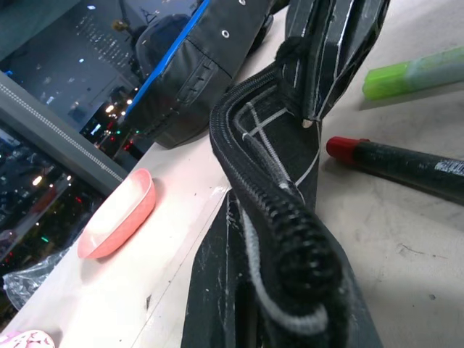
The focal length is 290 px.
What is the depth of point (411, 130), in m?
0.184
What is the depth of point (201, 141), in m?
0.456
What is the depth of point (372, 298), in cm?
13.1
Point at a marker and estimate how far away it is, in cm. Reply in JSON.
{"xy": [432, 173], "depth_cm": 14.0}
